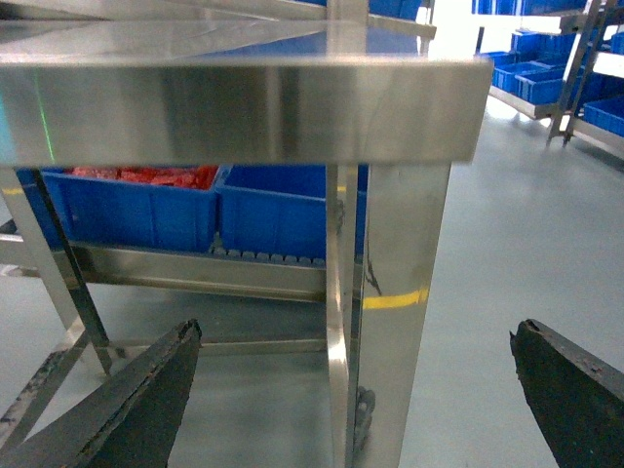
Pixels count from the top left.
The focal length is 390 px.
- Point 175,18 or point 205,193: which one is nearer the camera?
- Point 175,18.
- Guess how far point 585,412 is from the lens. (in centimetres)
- Approximately 7.4 cm.
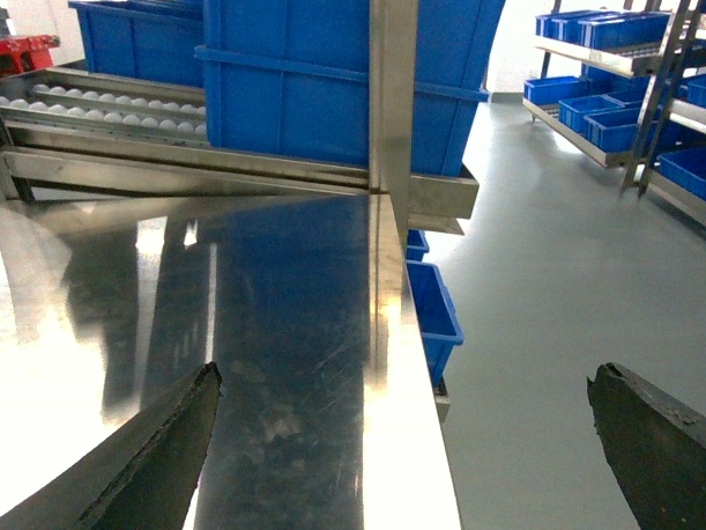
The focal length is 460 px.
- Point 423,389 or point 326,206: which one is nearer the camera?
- Point 423,389.
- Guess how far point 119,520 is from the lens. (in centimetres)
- Approximately 7.0 cm.
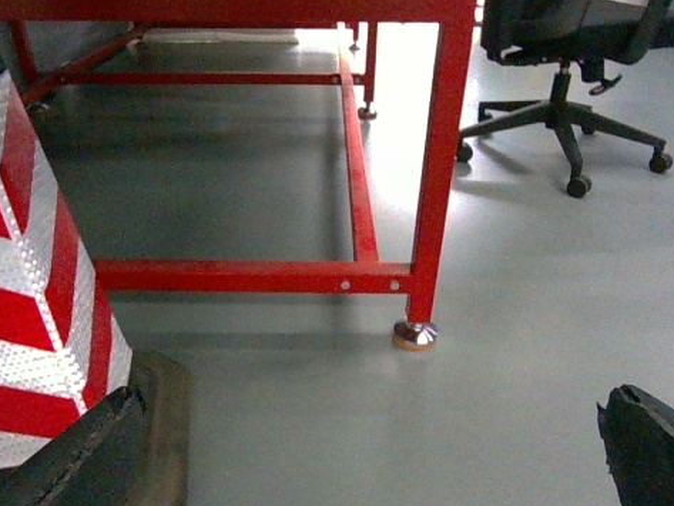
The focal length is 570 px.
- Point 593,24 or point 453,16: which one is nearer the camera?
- Point 453,16.
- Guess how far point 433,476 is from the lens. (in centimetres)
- Approximately 77.3 cm.
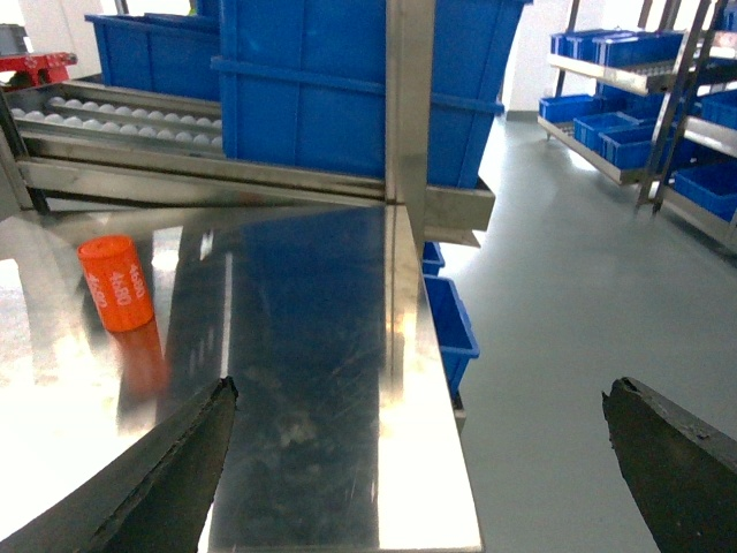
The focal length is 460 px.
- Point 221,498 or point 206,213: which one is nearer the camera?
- Point 221,498.
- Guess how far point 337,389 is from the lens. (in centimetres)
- Approximately 38.4 cm.
